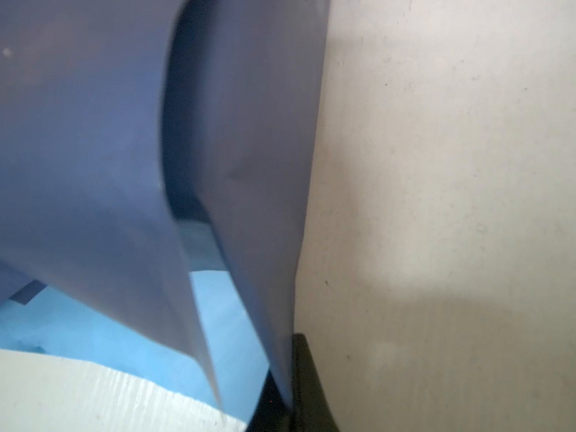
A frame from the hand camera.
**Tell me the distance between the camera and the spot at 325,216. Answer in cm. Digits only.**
10.9

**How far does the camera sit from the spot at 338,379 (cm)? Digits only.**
9.5

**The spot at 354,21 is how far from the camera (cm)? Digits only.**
12.4

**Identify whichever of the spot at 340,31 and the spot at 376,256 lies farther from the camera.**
spot at 340,31

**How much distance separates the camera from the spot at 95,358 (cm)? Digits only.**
12.0

